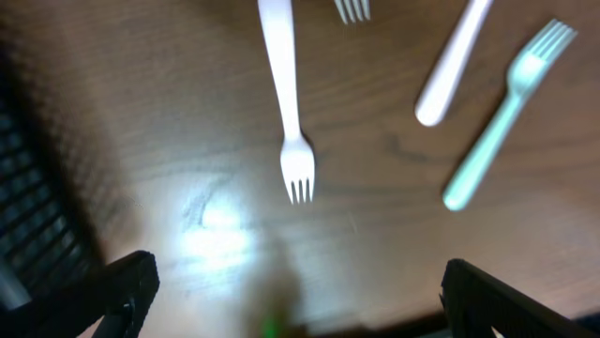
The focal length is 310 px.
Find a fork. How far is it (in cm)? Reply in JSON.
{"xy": [542, 51], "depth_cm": 23.8}
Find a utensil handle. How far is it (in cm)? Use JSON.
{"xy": [442, 84], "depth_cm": 23.6}
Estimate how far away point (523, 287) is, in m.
0.314
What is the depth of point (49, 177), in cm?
21.2
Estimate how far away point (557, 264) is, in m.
0.309
